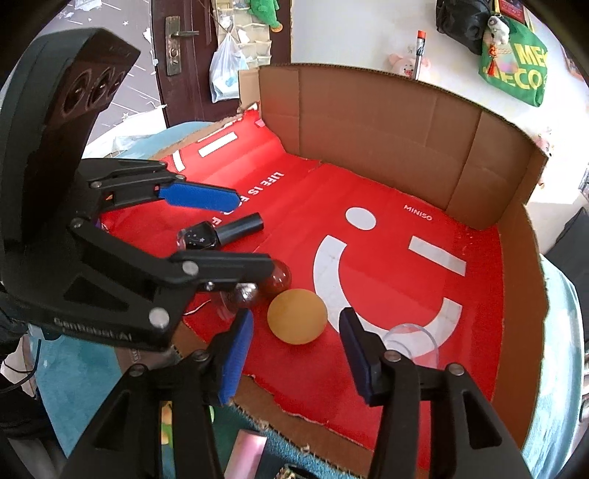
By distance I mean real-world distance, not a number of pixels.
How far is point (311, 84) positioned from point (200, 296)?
0.257 m

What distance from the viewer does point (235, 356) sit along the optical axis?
8.3 centimetres

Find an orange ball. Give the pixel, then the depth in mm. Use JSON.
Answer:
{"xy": [296, 317], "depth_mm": 132}

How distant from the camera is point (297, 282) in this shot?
0.553 ft

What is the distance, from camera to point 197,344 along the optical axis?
0.387ft

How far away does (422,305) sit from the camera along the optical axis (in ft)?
0.509

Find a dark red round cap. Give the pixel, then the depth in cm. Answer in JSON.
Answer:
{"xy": [279, 278], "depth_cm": 14.4}

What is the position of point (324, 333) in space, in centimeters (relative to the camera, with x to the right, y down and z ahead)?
(1.9, 5.2, 14.4)

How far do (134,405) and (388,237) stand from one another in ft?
0.721

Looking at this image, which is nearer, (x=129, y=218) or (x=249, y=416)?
(x=249, y=416)

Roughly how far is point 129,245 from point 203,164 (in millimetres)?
204

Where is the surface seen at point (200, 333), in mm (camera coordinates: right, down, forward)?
(-63, 52, 136)

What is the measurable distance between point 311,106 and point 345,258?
0.195 m

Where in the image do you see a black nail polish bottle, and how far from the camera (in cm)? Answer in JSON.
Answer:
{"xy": [217, 232], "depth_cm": 17.9}

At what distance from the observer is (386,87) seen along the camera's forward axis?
16.9cm

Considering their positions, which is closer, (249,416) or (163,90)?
(249,416)

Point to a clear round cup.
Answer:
[412, 339]

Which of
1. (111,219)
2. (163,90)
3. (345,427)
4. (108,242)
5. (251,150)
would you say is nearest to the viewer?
(108,242)

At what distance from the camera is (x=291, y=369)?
12.8 centimetres

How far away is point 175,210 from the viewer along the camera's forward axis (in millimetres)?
213

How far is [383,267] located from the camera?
0.179 meters
